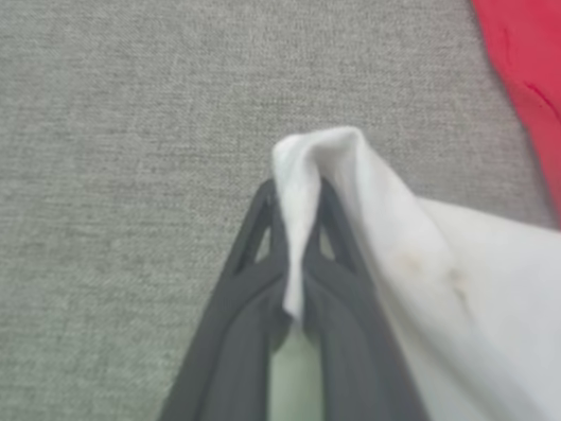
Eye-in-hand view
**Question:** Determine whether pixel (124, 16) is located at a distance greater than 300 mm from the camera. Reply YES or NO.
**Answer:** NO

**Question:** Please tell me the depth of pixel (150, 17) as seen from the camera. Report lengths in mm. Leave out the unit.
**Answer:** 160

**Question:** Could you tell me how far apart pixel (272, 56) and pixel (138, 27) really are, in mm? Leave out the unit.
**Answer:** 43

**Question:** Which is nearer to us in this shot, pixel (272, 56) or pixel (150, 198)?
**Answer:** pixel (150, 198)

**Question:** Does pixel (138, 27) fall at a range of less than 300 mm from the camera? Reply YES or NO.
**Answer:** YES

**Question:** From where this photo was taken, how far away is pixel (340, 31), in mm? Leave out the unit.
**Answer:** 156

